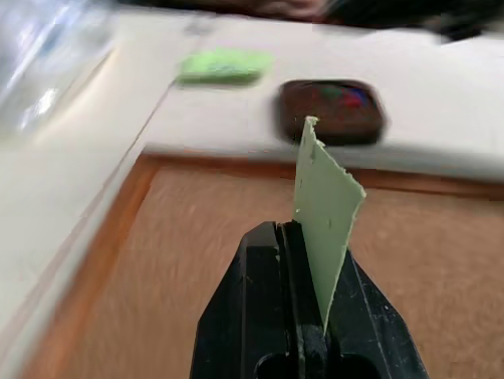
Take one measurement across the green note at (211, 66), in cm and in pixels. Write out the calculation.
Actual span: about 9.2 cm
Endpoints: (181, 66), (269, 66)
Span in the image = 269 - 181 = 88 px
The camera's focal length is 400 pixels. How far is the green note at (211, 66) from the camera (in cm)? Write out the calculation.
Distance from the camera = focal length * actual span / span in the image = 400 * 9.2 / 88 = 41.8 cm
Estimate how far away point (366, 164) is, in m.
0.305
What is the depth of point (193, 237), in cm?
24.6
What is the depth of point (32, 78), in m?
0.346
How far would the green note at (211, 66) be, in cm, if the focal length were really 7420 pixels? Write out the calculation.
Distance from the camera = focal length * actual span / span in the image = 7420 * 9.2 / 88 = 775.7 cm
